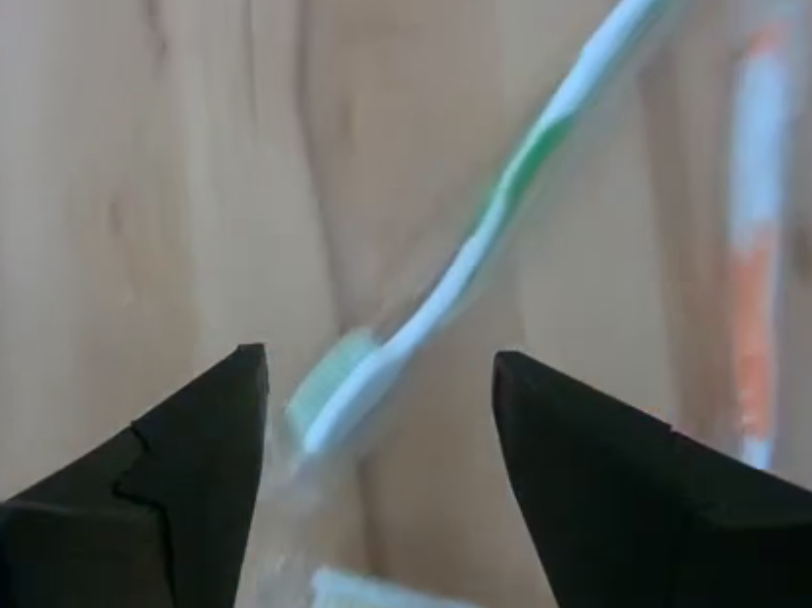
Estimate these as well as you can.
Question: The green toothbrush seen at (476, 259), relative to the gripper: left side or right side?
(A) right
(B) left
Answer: (A) right

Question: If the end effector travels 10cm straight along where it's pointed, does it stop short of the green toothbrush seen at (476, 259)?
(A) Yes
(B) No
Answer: (B) No

